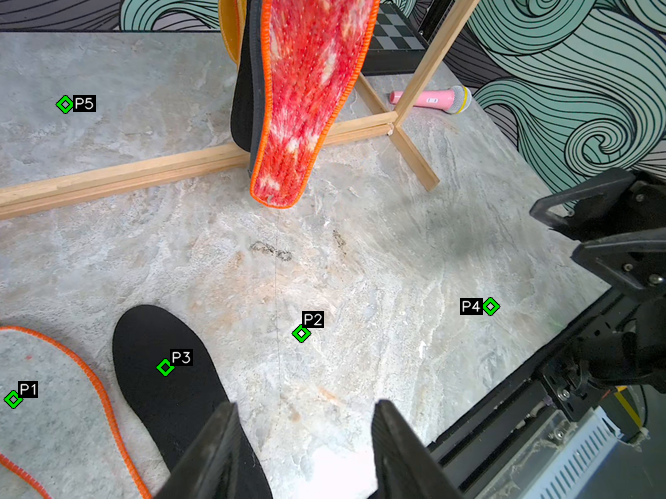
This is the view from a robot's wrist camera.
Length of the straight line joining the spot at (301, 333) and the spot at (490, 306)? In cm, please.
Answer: 30.0
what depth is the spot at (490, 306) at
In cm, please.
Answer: 45.1
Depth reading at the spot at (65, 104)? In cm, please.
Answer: 34.4
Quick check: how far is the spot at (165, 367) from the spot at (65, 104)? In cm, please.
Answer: 36.4
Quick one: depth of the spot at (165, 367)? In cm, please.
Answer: 26.0
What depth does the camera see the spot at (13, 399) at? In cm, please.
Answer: 21.1
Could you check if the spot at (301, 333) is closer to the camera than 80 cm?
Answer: Yes.
